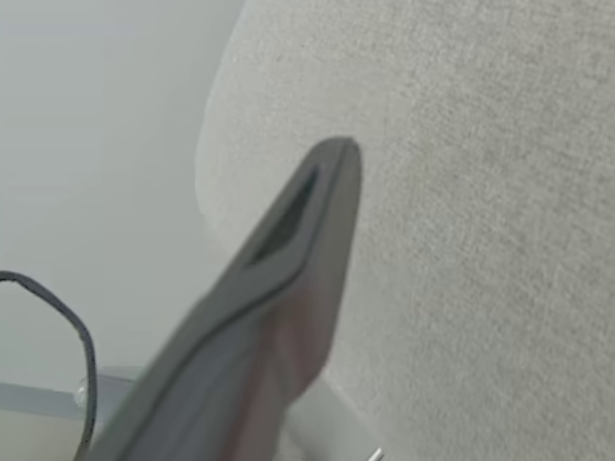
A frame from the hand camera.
Given pixel (411, 106) and pixel (254, 187), the farther one from the lens is pixel (254, 187).
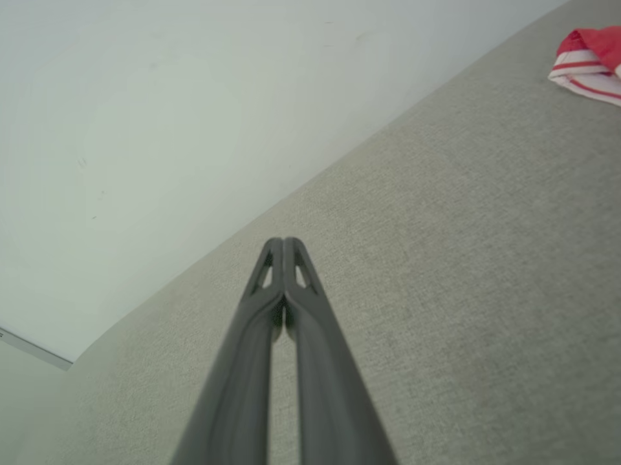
Given pixel (587, 436) and pixel (341, 128), the farther one from the lens is pixel (341, 128).
